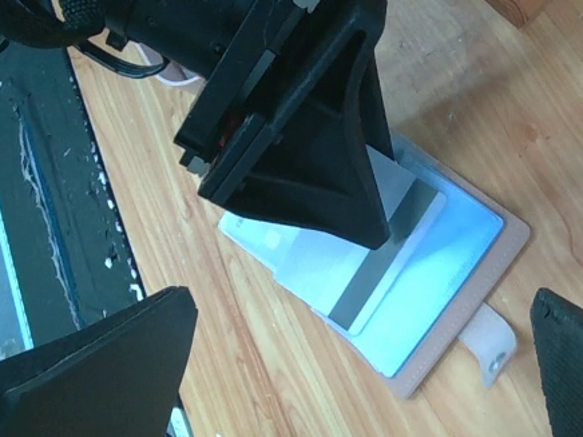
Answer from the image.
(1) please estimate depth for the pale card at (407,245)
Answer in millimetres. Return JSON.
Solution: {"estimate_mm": 277}
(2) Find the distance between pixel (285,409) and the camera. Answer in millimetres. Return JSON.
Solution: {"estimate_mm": 322}
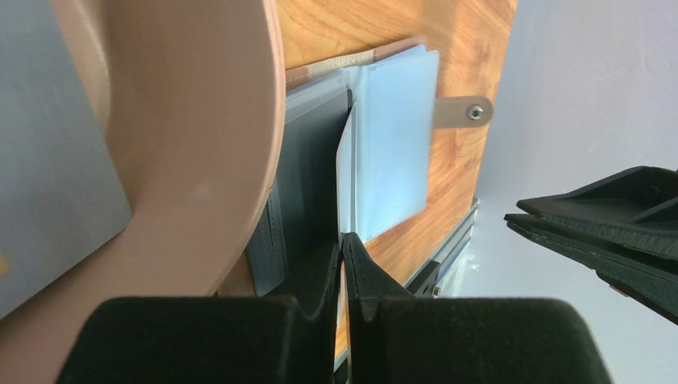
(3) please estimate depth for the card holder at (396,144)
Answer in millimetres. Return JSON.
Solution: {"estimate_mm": 198}
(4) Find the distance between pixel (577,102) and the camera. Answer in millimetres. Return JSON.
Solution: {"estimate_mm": 450}
